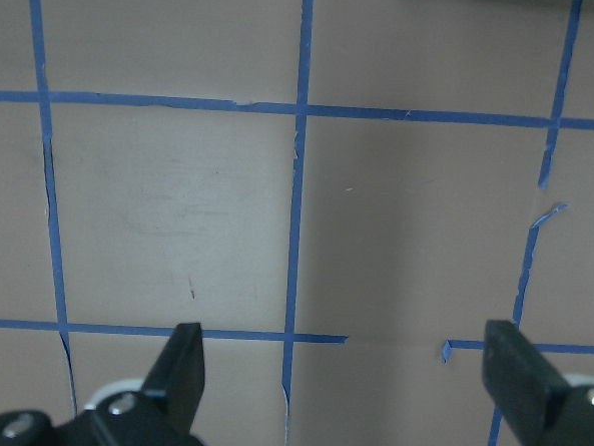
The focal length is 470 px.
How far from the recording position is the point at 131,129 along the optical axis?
44.1cm

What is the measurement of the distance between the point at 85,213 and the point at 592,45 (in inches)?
19.69

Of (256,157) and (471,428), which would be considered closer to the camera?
(256,157)

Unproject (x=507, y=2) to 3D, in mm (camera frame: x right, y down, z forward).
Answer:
(185, -194, 406)

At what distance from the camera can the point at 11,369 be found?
51.5cm

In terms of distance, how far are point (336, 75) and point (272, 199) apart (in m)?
0.130

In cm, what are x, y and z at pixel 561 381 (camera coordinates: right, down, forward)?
(6.1, 3.7, 10.7)

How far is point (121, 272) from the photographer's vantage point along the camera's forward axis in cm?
48.0

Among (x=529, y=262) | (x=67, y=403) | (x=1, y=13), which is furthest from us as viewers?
(x=67, y=403)

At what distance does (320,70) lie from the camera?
0.425m

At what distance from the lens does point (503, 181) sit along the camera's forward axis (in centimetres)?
45.0

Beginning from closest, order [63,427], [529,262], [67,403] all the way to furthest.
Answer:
1. [63,427]
2. [529,262]
3. [67,403]

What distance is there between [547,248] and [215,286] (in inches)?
13.33

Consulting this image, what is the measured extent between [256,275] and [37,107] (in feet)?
0.848

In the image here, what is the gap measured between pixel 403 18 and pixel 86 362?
472mm

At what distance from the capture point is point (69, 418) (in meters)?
0.532

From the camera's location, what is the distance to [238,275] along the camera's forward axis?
479 mm

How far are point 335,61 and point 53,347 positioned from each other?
0.414 metres

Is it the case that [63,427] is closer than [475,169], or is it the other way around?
[63,427]

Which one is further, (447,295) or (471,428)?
(471,428)

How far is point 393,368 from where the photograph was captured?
0.508m

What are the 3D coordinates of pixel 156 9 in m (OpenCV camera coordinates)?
(-0.123, -0.188, 0.413)

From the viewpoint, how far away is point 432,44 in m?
0.417
